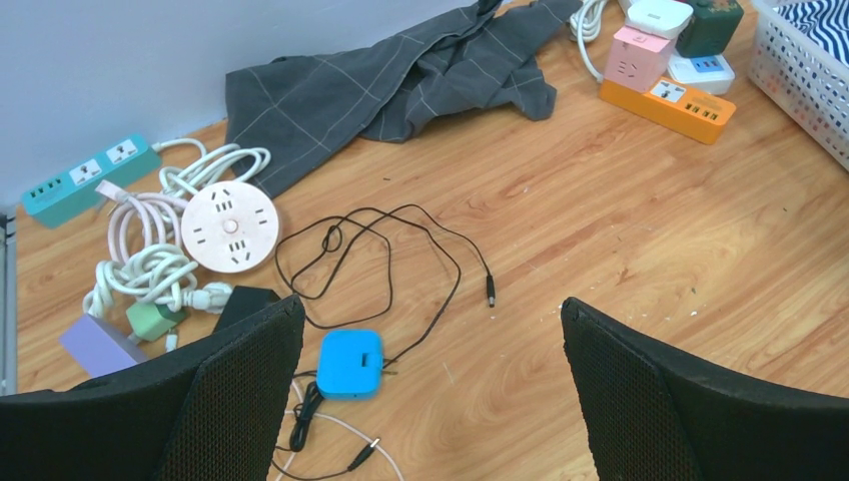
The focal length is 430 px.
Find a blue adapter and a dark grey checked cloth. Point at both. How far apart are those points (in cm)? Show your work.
Blue adapter: pixel (351, 346), depth: about 40.7 cm
Dark grey checked cloth: pixel (455, 65), depth: about 58.0 cm
Offset in the image plane: about 35.3 cm
Depth offset = 58.0 - 40.7 = 17.3 cm
Distance = sqrt(offset in the image plane^2 + depth offset^2) = sqrt(35.3^2 + 17.3^2) = 39.3 cm
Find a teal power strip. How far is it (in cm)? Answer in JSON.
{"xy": [63, 197], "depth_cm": 53.7}
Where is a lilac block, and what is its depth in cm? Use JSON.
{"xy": [101, 350], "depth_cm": 37.0}
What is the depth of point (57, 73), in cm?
50.8
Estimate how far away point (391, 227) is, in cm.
50.5
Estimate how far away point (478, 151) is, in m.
0.56
